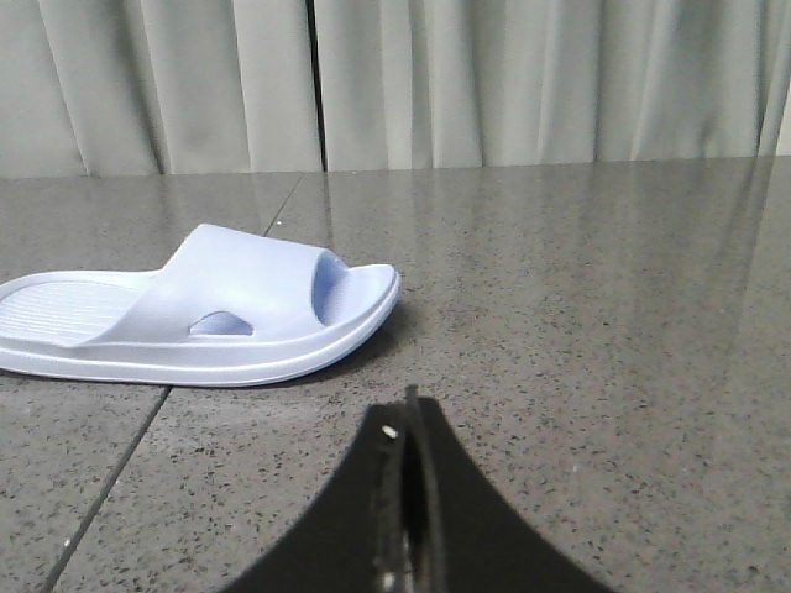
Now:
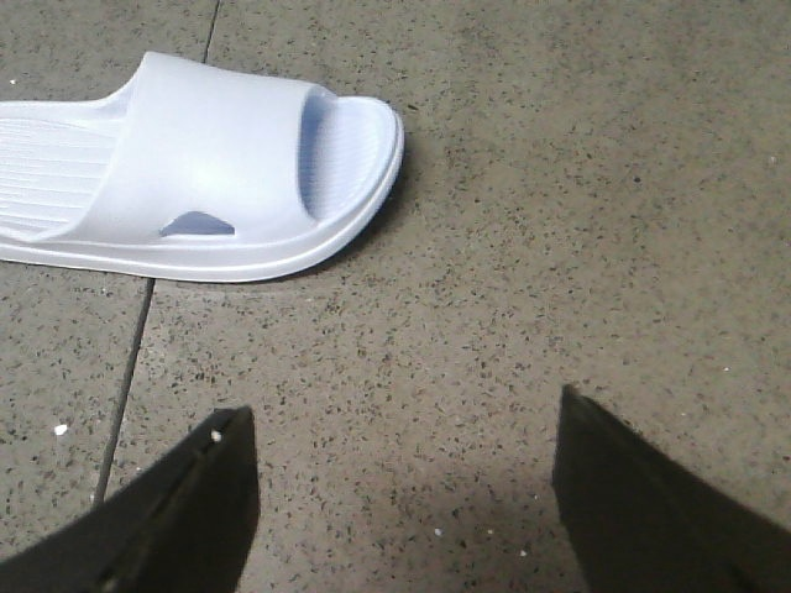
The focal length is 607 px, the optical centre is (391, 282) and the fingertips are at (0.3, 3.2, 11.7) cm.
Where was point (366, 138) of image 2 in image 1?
[370, 287]
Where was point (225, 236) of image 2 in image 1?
[244, 336]
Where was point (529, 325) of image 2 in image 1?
[521, 410]
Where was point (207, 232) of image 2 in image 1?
[228, 332]
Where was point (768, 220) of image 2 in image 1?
[729, 344]
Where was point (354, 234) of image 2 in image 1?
[357, 341]
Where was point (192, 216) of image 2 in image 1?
[218, 316]
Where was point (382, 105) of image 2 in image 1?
[384, 266]
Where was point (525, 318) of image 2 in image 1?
[517, 405]
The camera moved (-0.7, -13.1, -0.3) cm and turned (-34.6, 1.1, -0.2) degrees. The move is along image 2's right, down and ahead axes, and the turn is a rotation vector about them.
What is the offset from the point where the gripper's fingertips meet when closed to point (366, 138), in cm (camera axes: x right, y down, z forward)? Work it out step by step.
Same point in image 1: (370, 287)
Lens distortion: small
Corrected for the turn = (370, 287) rotated by (34.6, -1.1, 0.2) degrees = (353, -130)
Parallax in y = -130 - 138 = -268 px
Pixels from centre = -130 - 282 = -412 px
Depth = (focal length × move down - pixels from centre × move ahead) / parallax = (607 × (-13.1) - (-412) × (-0.3)) / (-268) = (-7951.7 - 123.6) / (-268) = -8075.3 / (-268) = 30.1 cm
Right of the camera = (x - centre x) × depth / focal length = (366 - 391) × 30.1 / 607 = -1.2 cm
Down from the camera = (y - centre y) × depth / focal length = (138 - 282) × 30.1 / 607 = -7.1 cm
From the fingertips = (right, down, depth) - fingertips = (-1.2, -7.1, 30.1) - (0.3, 3.2, 11.7) = (-1.5, -10.3, 18.4) cm
If I closed now, would that point be between the fingertips? no
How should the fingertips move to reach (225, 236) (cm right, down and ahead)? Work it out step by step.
Same point in image 1: (244, 336)
Lens distortion: small
Corrected for the turn = (244, 336) rotated by (34.6, -1.1, 0.2) degrees = (209, -63)
Parallax in y = -63 - 236 = -299 px
Pixels from centre = -63 - 282 = -345 px
Depth = (focal length × move down - pixels from centre × move ahead) / parallax = (607 × (-13.1) - (-345) × (-0.3)) / (-299) = (-7951.7 - 103.5) / (-299) = -8055.2 / (-299) = 26.9 cm
Right of the camera = (x - centre x) × depth / focal length = (225 - 391) × 26.9 / 607 = -7.4 cm
Down from the camera = (y - centre y) × depth / focal length = (236 - 282) × 26.9 / 607 = -2.0 cm
From the fingertips = (right, down, depth) - fingertips = (-7.4, -2.0, 26.9) - (0.3, 3.2, 11.7) = (-7.7, -5.2, 15.2) cm
If I closed now, would that point be between the fingertips? no
